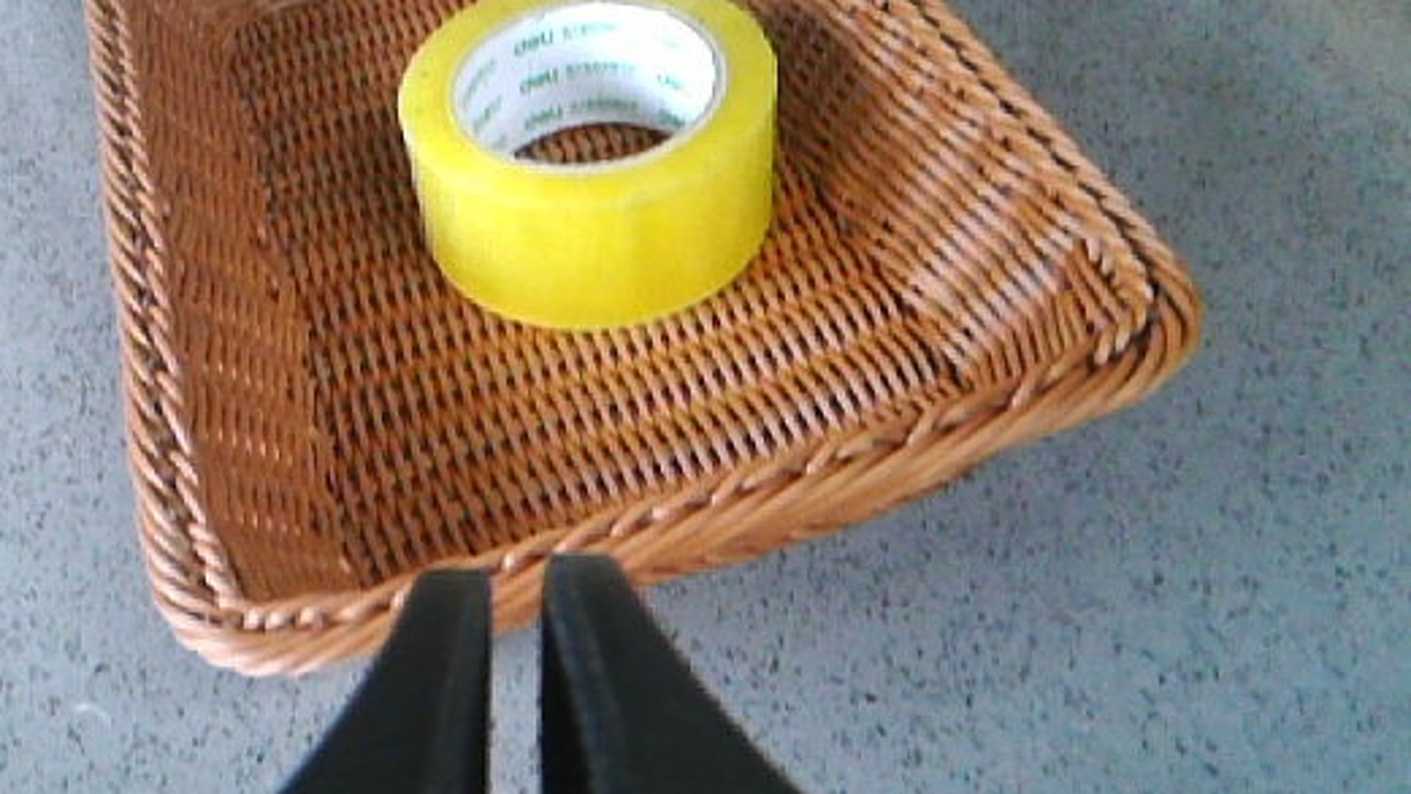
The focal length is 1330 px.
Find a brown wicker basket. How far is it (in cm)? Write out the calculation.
Pixel: (957, 299)
Endpoints: (119, 299), (996, 66)
Size in pixels = √((996 − 119)² + (299 − 66)²) = 907 px
Actual size ≈ 23.5 cm
Distance = focal length × actual size ÷ size in pixels = 1330 × 23.5 ÷ 907 = 34.5 cm
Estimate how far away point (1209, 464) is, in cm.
34.2
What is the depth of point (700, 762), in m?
0.079
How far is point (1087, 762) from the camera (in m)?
0.297
